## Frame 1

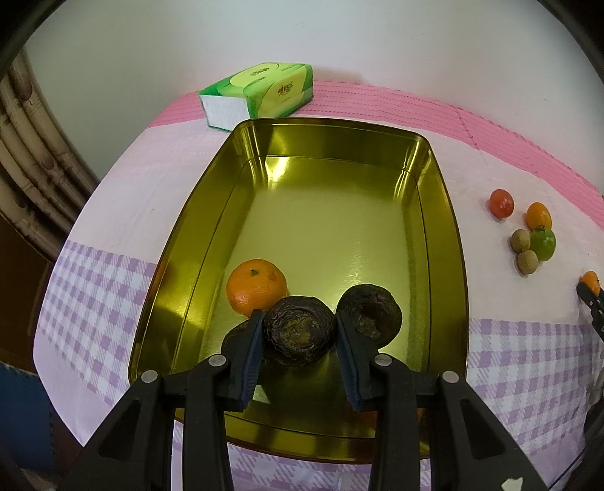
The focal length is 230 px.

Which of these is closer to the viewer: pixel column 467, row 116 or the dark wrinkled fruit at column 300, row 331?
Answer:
the dark wrinkled fruit at column 300, row 331
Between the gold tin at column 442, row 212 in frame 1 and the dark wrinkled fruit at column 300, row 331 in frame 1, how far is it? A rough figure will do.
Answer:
approximately 12 cm
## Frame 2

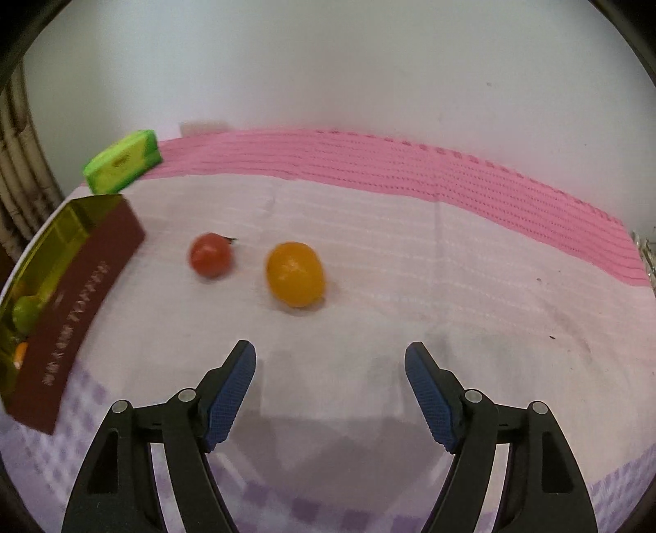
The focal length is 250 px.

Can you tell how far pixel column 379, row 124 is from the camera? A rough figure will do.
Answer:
approximately 31 cm
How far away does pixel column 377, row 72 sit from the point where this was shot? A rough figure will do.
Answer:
approximately 25 cm
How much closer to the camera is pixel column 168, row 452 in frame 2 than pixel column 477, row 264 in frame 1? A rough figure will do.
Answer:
12 cm
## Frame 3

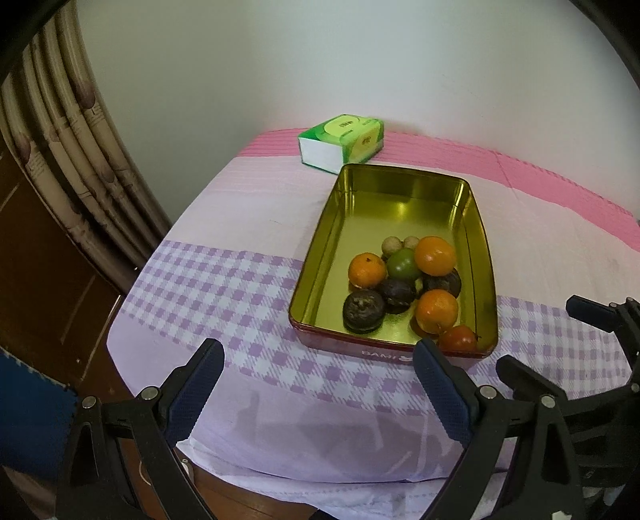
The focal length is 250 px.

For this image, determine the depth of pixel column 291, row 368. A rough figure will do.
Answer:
approximately 21 cm
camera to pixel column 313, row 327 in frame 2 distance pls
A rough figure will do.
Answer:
approximately 15 cm
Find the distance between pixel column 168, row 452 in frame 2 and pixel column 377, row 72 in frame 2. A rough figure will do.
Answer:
approximately 39 cm
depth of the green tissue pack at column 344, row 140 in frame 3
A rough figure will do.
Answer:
approximately 34 cm
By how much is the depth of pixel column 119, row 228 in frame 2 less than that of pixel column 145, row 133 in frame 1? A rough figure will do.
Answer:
15 cm
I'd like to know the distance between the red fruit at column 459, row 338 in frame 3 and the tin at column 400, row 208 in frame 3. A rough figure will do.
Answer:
approximately 20 cm
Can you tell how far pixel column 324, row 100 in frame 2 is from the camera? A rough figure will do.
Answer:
approximately 30 cm
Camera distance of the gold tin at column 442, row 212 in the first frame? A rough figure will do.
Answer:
approximately 14 cm
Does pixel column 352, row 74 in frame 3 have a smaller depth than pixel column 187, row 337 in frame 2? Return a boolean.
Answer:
false
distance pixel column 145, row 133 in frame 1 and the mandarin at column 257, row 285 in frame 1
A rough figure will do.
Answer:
approximately 39 cm
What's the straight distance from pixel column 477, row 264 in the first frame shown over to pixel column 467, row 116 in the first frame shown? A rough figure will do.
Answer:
approximately 33 cm
